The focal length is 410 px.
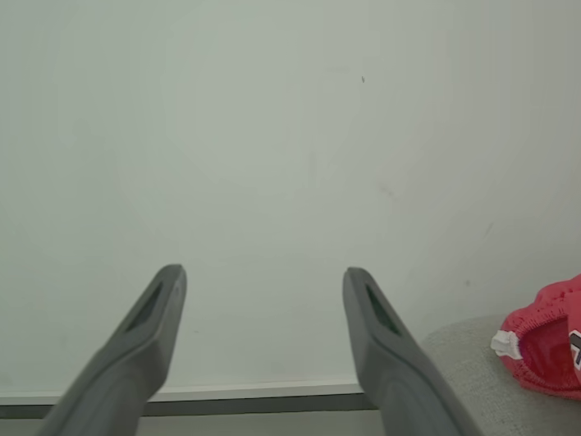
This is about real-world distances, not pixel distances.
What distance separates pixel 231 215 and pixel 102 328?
0.352 meters

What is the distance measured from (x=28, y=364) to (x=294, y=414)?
0.564 metres

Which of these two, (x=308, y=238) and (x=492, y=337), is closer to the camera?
(x=492, y=337)

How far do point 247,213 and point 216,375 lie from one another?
1.126ft

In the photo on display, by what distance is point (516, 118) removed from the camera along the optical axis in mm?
589

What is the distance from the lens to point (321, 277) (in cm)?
68.1

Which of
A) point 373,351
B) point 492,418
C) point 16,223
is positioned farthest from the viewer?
point 16,223

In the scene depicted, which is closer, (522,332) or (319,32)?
(522,332)

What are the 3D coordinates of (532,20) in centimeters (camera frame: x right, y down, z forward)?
(31.9, -25.9, 55.1)

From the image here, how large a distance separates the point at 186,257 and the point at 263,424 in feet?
1.206

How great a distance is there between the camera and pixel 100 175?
2.124 feet

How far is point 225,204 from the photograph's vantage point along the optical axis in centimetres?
65.1

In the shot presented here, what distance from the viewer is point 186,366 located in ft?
2.464

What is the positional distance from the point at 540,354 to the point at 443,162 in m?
0.362

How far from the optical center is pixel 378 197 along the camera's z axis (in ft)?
2.082

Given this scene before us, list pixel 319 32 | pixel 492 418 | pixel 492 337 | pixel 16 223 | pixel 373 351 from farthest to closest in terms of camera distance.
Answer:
pixel 16 223
pixel 319 32
pixel 492 337
pixel 492 418
pixel 373 351

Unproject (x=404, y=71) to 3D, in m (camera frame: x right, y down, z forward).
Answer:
(0.157, -0.204, 0.579)

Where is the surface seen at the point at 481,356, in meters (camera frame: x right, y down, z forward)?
(0.178, 0.130, 0.369)

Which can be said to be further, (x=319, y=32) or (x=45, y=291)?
(x=45, y=291)

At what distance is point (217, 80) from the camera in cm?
59.7

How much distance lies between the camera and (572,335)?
0.253 metres

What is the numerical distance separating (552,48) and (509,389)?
0.469 m

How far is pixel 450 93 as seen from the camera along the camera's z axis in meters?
0.584
